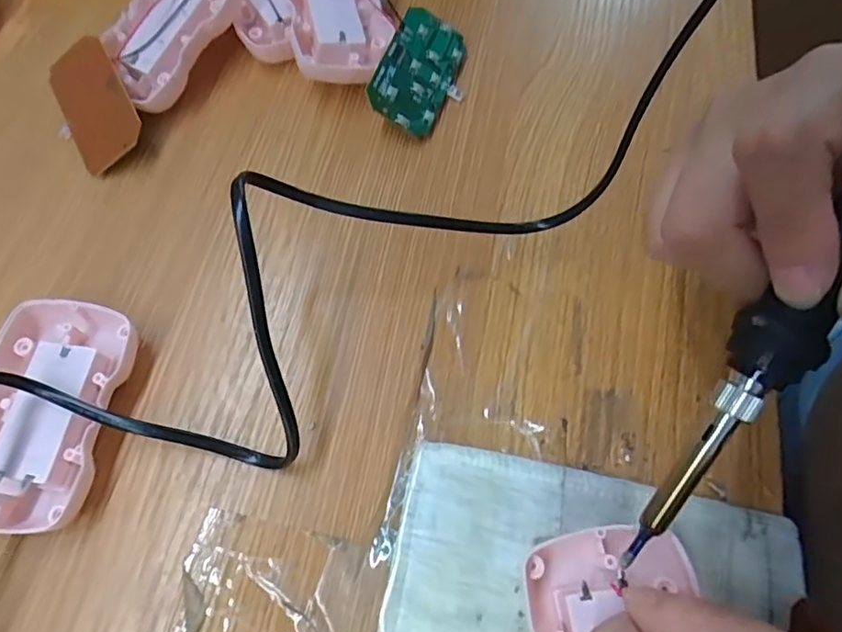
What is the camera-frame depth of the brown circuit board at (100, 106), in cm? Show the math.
Opposite edges: (68, 48), (120, 159)
Real size parallel to the image plane ≈ 6.3 cm
Size in pixels = √((120 − 68)² + (159 − 48)²) = 123 px
Focal length ≈ 560 px
Distance from the camera = focal length × real size / size in pixels = 560 × 6.3 / 123 = 28.7 cm
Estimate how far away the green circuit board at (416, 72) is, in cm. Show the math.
Opposite edges: (447, 23), (394, 124)
Real size parallel to the image plane ≈ 6.0 cm
Size in pixels = √((447 − 394)² + (124 − 23)²) = 114 px
Distance from the camera = focal length × real size / size in pixels = 560 × 6.0 / 114 = 29.5 cm
